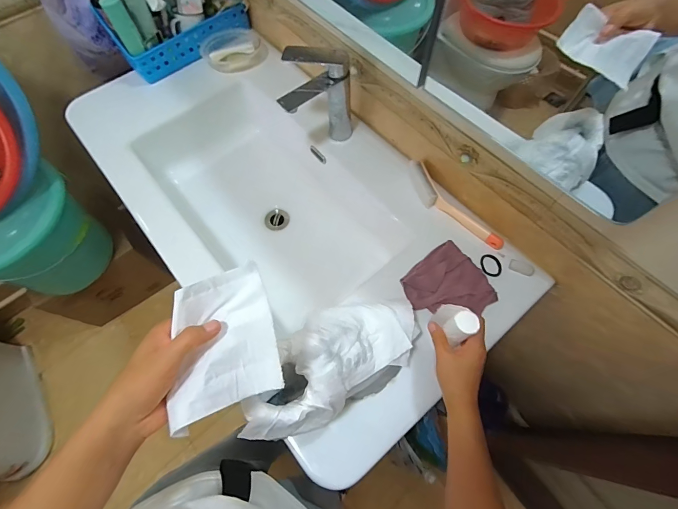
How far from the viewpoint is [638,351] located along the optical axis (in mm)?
562

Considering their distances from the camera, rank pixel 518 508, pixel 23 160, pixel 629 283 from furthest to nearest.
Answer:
pixel 518 508
pixel 23 160
pixel 629 283

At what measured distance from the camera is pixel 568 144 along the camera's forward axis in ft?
1.78

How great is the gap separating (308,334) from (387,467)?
0.97m

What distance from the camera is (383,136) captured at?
2.376 ft

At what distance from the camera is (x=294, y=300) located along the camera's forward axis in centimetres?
91.5

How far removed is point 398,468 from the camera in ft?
3.73

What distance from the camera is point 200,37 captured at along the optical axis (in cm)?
81.7

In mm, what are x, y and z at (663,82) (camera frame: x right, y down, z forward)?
(520, -276, 546)

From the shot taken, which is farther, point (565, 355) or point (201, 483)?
point (565, 355)

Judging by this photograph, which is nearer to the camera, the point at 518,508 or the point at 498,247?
the point at 498,247

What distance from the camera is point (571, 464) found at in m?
0.70

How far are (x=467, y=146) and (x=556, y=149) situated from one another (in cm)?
13.4

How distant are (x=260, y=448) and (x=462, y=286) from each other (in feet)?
1.66

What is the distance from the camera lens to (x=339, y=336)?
1.477ft

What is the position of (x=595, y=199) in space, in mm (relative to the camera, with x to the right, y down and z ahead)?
(475, -102, 630)

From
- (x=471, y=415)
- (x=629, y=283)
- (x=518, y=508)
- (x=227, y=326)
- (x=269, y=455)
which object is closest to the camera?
(x=227, y=326)

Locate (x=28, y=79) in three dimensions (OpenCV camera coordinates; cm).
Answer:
(-81.1, -45.8, 89.0)

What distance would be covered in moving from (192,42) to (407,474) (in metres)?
1.39

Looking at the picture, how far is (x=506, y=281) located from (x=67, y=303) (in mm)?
1393

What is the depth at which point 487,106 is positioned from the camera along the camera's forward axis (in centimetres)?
181.6

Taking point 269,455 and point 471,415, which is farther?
point 269,455

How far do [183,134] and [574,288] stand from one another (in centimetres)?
89.3
